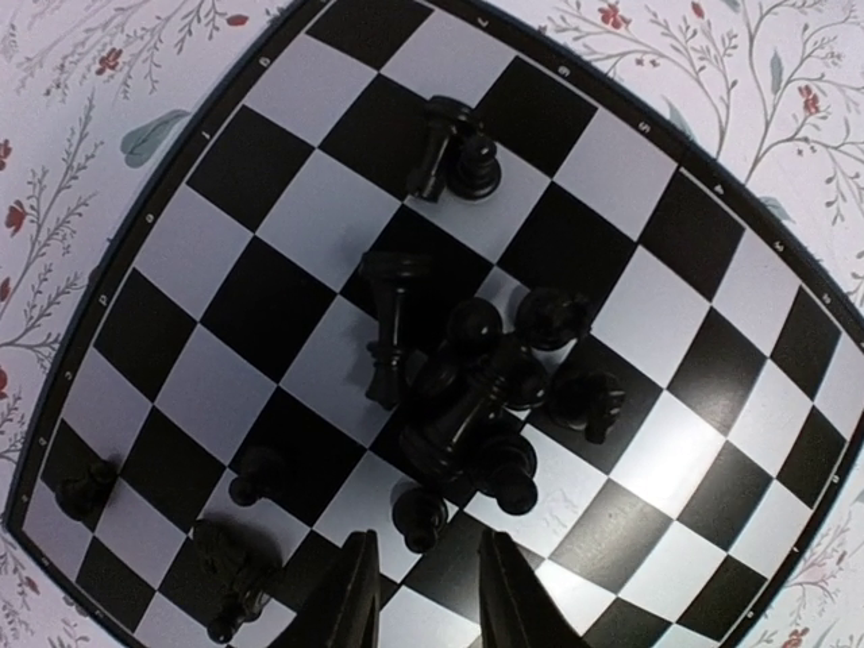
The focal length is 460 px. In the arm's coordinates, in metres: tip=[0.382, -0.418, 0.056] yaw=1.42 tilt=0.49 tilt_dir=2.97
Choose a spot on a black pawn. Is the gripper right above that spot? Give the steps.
Black pawn: pixel (419, 509)
Going straight down, the gripper lands at: (429, 509)
Gap right in the picture ~ -0.003 m
Gap up in the picture ~ 0.001 m
Picture right, in the arm's axes = (cos(yaw), sin(yaw)) = (cos(1.42), sin(1.42)) = (0.150, 0.989)
Picture up, in the arm's axes = (-sin(yaw), cos(yaw)) = (-0.989, 0.150)
Move = gap right * picture right + gap up * picture up = -0.003 * (0.150, 0.989) + 0.001 * (-0.989, 0.150) = (-0.001, -0.003) m
Goal = tip + move = (0.382, -0.418) + (-0.001, -0.003) = (0.381, -0.421) m
Length of the move = sqrt((-0.001)**2 + (-0.003)**2) = 0.003 m
Lined up (within 0.02 m)? 0.003 < 0.02, so yes
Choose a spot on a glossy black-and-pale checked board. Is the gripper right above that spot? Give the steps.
Glossy black-and-pale checked board: pixel (226, 323)
Going straight down, the gripper lands at: (429, 509)
Gap right in the picture ~ -0.060 m
Gap up in the picture ~ 0.053 m
Picture right, in the arm's axes = (cos(yaw), sin(yaw)) = (cos(1.42), sin(1.42)) = (0.150, 0.989)
Picture up, in the arm's axes = (-sin(yaw), cos(yaw)) = (-0.989, 0.150)
Move = gap right * picture right + gap up * picture up = -0.060 * (0.150, 0.989) + 0.053 * (-0.989, 0.150) = (-0.061, -0.051) m
Goal = tip + move = (0.382, -0.418) + (-0.061, -0.051) = (0.321, -0.469) m
Length of the move = sqrt((-0.061)**2 + (-0.051)**2) = 0.080 m
Lined up (within 0.02 m)? 0.080 >= 0.02, so no
